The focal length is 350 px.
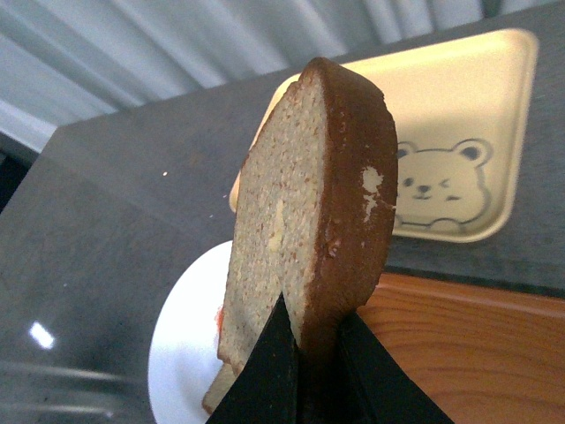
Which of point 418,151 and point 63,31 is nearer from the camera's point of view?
point 418,151

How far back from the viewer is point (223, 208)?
1.441 ft

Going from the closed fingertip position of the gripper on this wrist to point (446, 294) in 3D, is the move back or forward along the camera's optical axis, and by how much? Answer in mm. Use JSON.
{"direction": "forward", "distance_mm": 152}

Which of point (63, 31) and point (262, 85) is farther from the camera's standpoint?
point (63, 31)

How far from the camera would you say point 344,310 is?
0.256ft

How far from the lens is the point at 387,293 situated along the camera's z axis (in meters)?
0.28

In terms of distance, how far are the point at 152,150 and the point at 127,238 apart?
17.4cm

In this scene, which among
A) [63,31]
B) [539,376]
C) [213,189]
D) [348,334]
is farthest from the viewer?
[63,31]

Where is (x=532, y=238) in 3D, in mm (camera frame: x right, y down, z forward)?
(173, 15, 241)

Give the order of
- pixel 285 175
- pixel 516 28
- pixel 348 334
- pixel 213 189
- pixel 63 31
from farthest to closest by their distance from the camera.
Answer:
pixel 63 31
pixel 213 189
pixel 516 28
pixel 285 175
pixel 348 334

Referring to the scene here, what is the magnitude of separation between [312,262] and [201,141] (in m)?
0.50

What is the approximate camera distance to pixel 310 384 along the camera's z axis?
77 mm

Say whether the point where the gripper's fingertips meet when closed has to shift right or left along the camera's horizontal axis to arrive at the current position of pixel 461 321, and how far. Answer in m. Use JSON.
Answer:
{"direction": "right", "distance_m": 0.115}

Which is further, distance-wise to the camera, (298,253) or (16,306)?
(16,306)

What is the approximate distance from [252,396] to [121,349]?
17.17 inches

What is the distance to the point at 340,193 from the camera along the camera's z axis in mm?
75

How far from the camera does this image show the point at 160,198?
53.5 cm

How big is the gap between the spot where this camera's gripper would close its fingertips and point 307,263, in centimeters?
2.7

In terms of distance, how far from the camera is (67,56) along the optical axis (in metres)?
0.65

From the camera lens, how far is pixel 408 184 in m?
0.31

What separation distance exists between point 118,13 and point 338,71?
573mm

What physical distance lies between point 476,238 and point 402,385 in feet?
0.75

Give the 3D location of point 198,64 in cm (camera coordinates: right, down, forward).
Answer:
(-14.0, -25.1, 57.8)

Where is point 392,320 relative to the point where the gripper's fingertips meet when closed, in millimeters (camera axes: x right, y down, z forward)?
(75, 56, 164)

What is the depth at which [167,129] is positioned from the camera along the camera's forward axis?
63.0 centimetres

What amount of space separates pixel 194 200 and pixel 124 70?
1.128ft

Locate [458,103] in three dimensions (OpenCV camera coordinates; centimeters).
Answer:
(16.2, -10.4, 32.2)
